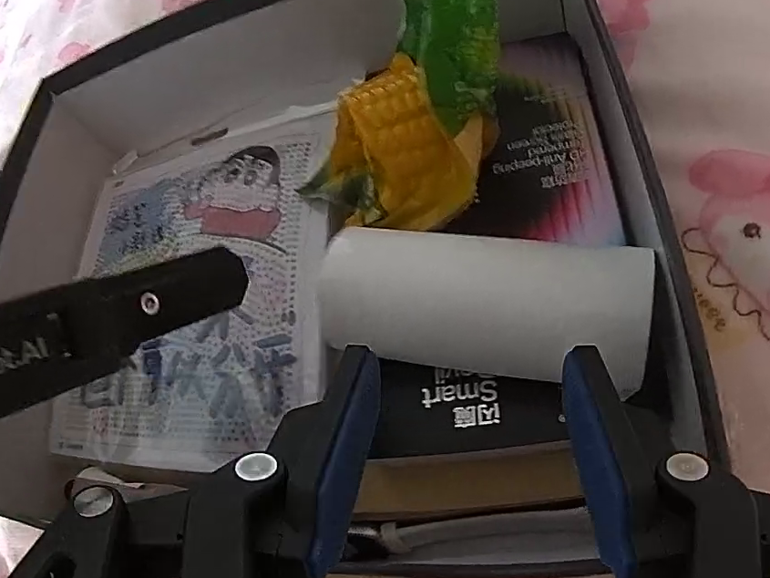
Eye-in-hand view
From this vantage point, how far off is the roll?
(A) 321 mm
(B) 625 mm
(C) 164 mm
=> C
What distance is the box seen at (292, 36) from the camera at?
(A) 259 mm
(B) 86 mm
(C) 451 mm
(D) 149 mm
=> A
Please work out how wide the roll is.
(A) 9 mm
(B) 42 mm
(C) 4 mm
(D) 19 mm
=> B
